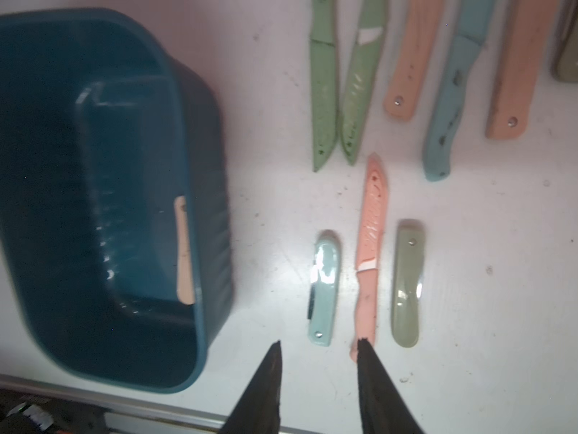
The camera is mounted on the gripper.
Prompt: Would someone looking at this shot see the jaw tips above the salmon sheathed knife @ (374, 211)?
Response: No.

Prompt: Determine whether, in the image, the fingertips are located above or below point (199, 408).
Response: Above.

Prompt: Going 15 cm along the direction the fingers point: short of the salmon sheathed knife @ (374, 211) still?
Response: No.

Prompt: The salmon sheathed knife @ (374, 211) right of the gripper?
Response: Yes.

